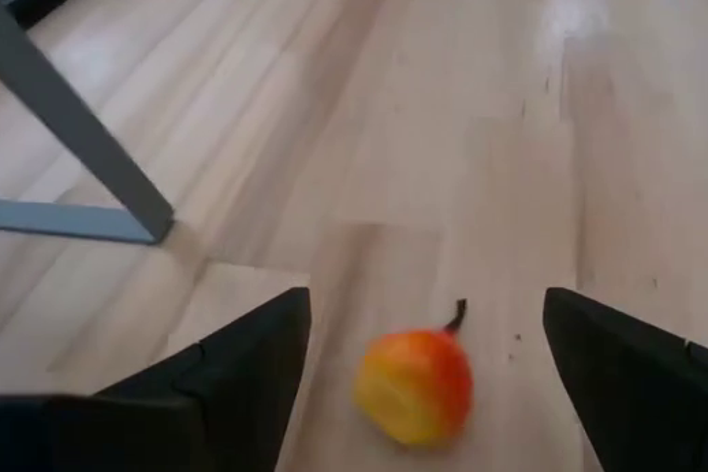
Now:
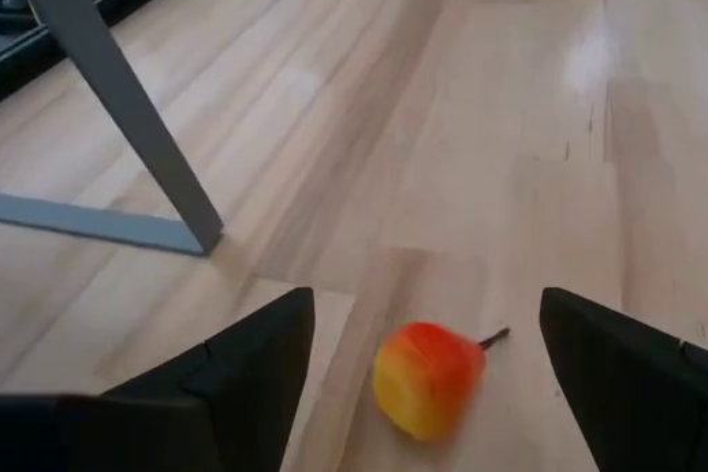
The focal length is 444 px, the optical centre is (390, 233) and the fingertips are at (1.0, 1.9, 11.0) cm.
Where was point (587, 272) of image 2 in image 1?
[541, 237]
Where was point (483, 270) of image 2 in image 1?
[436, 240]
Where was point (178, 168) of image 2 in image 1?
[112, 156]
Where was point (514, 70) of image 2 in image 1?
[472, 30]
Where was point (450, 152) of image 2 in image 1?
[405, 120]
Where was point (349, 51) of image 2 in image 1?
[303, 18]
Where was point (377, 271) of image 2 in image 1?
[330, 247]
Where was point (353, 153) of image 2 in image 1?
[306, 128]
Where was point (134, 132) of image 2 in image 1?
[61, 124]
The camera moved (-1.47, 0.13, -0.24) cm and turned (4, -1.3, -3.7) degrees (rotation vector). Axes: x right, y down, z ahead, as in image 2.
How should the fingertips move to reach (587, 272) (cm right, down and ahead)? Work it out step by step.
Same point in image 1: (541, 237)
Lens distortion: small
Without the rotation = (541, 237) rotated by (-4, 1.3, 3.7) degrees = (551, 278)
Parallax in x = 551 - 587 = -36 px
Pixels from centre = 551 - 390 = 161 px
Depth = (focal length · move right - pixels from centre · move ahead) / parallax = (444 · (-1.47) - 161 · (-0.24)) / (-36) = (-652.68 - (-38.64)) / (-36) = -614.04 / (-36) = 17.1 cm
Right of the camera = (x - centre x) · depth / focal length = (587 - 390) · 17.1 / 444 = 7.6 cm
Down from the camera = (y - centre y) · depth / focal length = (272 - 233) · 17.1 / 444 = 1.5 cm
From the fingertips = (right, down, depth) - fingertips = (7.6, 1.5, 17.1) - (1.0, 1.9, 11.0) = (6.6, -0.4, 6.1) cm
Between the fingers? no
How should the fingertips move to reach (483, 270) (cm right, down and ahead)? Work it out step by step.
Same point in image 1: (436, 240)
Lens distortion: small
Without the rotation = (436, 240) rotated by (-4, 1.3, 3.7) degrees = (445, 274)
Parallax in x = 445 - 483 = -38 px
Pixels from centre = 445 - 390 = 55 px
Depth = (focal length · move right - pixels from centre · move ahead) / parallax = (444 · (-1.47) - 55 · (-0.24)) / (-38) = (-652.68 - (-13.2)) / (-38) = -639.48 / (-38) = 16.8 cm
Right of the camera = (x - centre x) · depth / focal length = (483 - 390) · 16.8 / 444 = 3.5 cm
Down from the camera = (y - centre y) · depth / focal length = (270 - 233) · 16.8 / 444 = 1.4 cm
From the fingertips = (right, down, depth) - fingertips = (3.5, 1.4, 16.8) - (1.0, 1.9, 11.0) = (2.5, -0.5, 5.8) cm
Between the fingers? no
